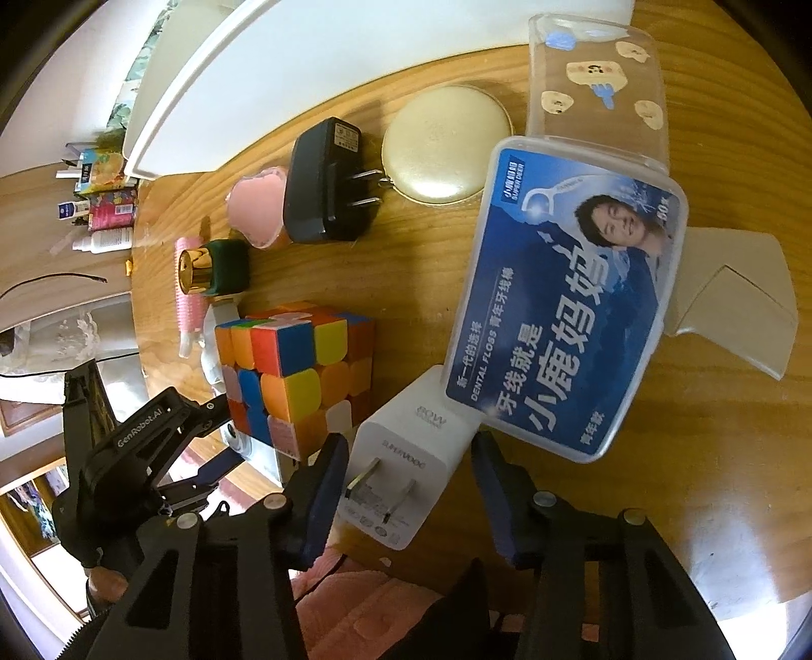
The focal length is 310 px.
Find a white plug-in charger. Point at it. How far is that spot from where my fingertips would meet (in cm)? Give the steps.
Where the fingertips would meet: pixel (413, 444), depth ≈ 12.9 cm
White plug-in charger: pixel (406, 467), depth ≈ 8.7 cm
Ahead = object depth - fingertip depth = 8.7 - 12.9 = -4.2 cm
Right of the fingertips ≈ -0.2 cm
Down from the fingertips ≈ -0.5 cm
Distance = √(ahead² + right² + down²) = √((-4.2)² + (-0.2)² + (-0.5)²) = 4.2 cm
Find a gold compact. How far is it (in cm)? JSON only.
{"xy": [447, 147], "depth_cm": 9.4}
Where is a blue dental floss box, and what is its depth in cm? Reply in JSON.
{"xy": [564, 305], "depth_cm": 7.5}
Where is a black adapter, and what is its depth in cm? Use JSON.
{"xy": [325, 183], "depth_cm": 11.2}
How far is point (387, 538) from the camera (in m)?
0.096
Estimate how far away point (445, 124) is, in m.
0.091
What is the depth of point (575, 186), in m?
0.064
